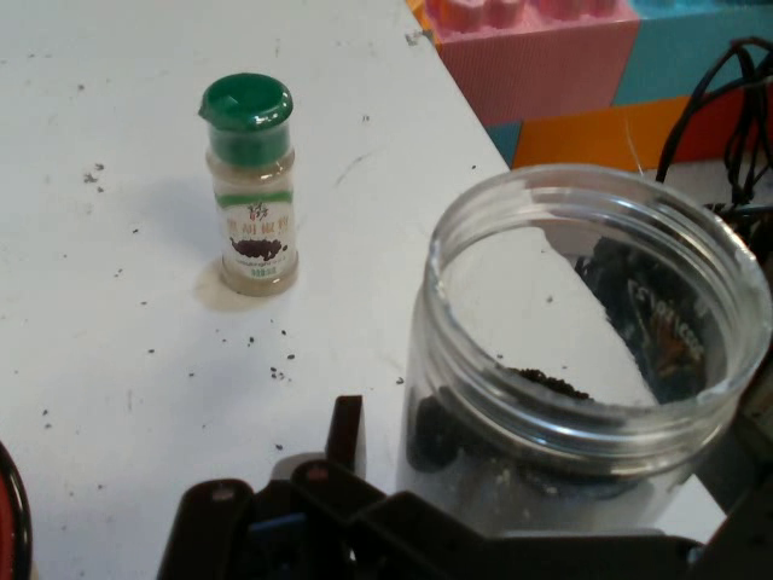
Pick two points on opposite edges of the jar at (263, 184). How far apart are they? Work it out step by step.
Real size ≈ 3.3 cm
Edge pixels: (214, 186), (291, 183)
Size in the image = √((291 − 214)² + (186 − 183)²) = 77 px
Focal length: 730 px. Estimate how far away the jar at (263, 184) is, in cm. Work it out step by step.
Distance from the camera = focal length × real size / size in the image = 730 × 3.3 / 77 = 31.3 cm
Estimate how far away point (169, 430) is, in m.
0.311
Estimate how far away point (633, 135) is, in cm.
118.8
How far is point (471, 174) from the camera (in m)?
0.427
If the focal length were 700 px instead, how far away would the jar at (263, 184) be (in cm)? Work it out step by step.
Distance from the camera = focal length × real size / size in the image = 700 × 3.3 / 77 = 30.0 cm
